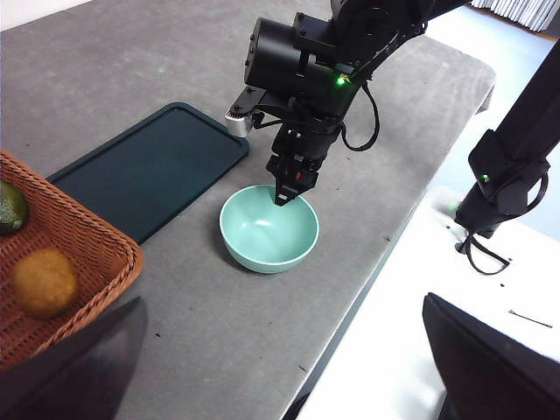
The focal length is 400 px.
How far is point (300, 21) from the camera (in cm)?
34.9
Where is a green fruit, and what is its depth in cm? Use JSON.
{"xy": [10, 208], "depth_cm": 43.7}
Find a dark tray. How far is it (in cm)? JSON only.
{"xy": [144, 165], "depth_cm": 57.0}
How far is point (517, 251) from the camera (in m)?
0.57
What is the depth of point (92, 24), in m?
0.79
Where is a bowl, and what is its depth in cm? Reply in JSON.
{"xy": [270, 229], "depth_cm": 52.3}
